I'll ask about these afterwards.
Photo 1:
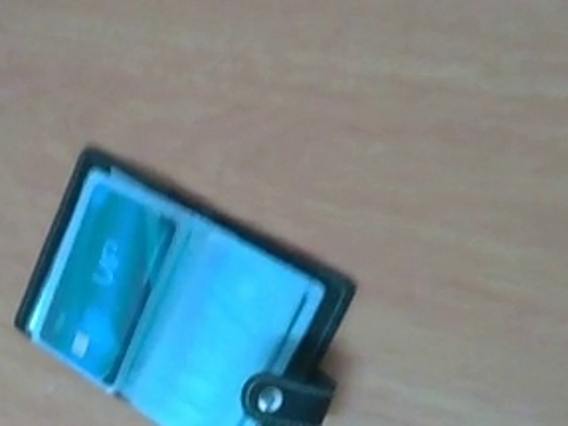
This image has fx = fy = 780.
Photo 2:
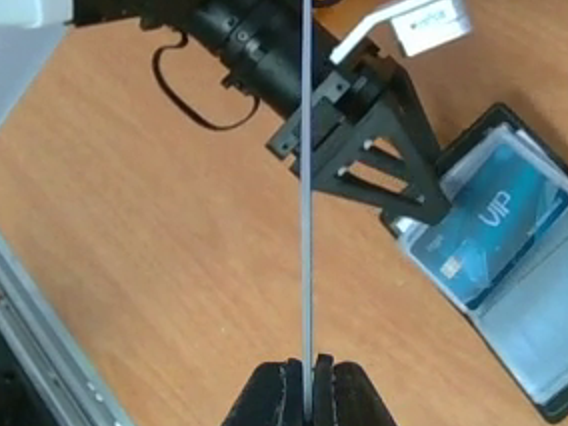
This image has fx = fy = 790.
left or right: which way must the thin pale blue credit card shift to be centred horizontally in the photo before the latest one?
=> right
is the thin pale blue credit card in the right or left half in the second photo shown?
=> right
